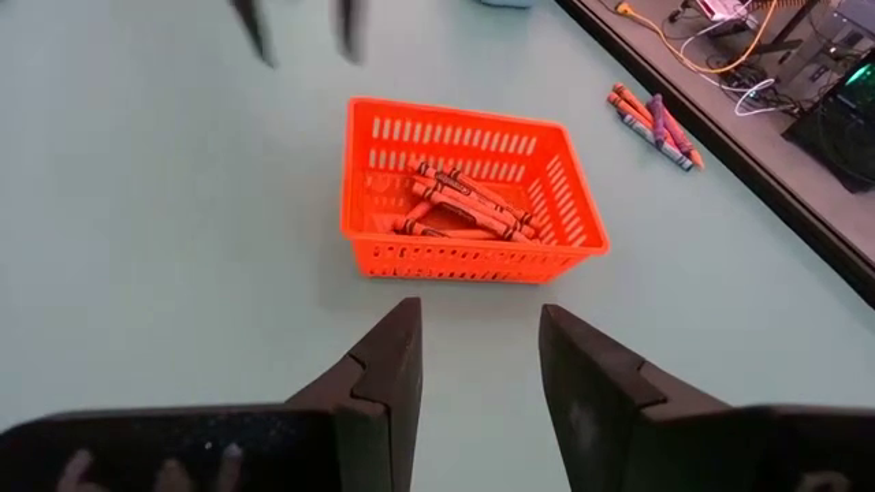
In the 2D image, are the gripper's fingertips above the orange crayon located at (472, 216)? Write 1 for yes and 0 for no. 0
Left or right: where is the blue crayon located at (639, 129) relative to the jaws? right
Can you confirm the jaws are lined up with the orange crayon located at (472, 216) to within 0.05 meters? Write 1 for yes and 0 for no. 1
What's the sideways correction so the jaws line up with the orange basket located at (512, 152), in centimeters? 3.9 centimeters to the right
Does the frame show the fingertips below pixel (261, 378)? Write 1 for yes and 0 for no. 0
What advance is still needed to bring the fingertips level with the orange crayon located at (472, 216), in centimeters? 18.7 centimeters
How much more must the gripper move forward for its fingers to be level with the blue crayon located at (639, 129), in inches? 13.5 inches
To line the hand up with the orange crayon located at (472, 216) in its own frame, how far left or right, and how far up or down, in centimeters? 0.9 centimeters to the right, then 2.9 centimeters down
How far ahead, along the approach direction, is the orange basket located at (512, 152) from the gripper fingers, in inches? 9.0 inches
